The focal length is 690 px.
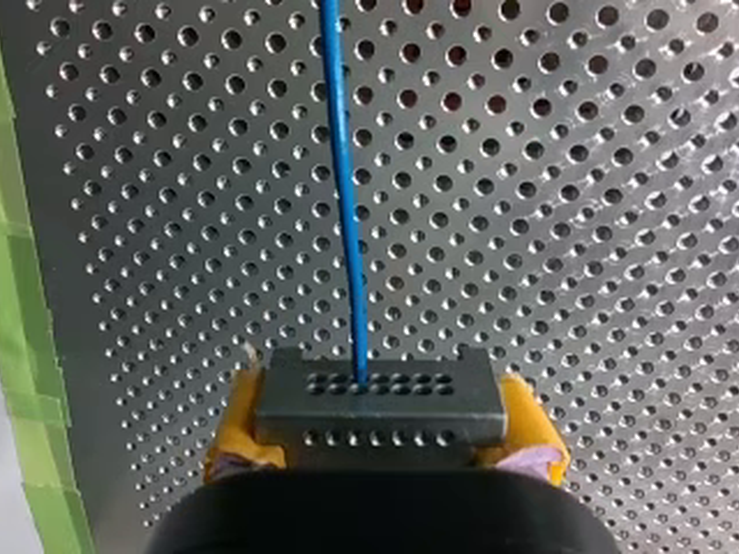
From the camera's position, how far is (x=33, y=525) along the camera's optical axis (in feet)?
1.749

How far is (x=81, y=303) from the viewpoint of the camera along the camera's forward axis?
1.334ft

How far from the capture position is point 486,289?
37.0 cm

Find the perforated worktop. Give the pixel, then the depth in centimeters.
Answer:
(626, 231), 34.2 centimeters

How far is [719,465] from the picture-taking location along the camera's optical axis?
16.37 inches

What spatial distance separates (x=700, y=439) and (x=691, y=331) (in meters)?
0.081

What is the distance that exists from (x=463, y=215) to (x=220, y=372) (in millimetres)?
181

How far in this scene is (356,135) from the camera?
0.335 m

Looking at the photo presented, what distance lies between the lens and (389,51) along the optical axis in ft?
1.017

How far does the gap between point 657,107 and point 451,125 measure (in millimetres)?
90

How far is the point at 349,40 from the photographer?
0.310 metres

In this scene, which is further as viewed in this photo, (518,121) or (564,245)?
(564,245)

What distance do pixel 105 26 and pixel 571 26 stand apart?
8.11 inches

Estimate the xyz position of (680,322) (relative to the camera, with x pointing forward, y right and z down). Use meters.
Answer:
(0.370, 0.165, 0.024)

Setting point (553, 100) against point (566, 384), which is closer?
point (553, 100)

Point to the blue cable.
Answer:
(345, 197)

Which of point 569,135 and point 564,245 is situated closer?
point 569,135

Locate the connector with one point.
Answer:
[379,400]

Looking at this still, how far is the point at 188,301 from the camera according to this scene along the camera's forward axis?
397mm

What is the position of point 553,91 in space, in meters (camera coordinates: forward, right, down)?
(0.311, 0.081, -0.082)
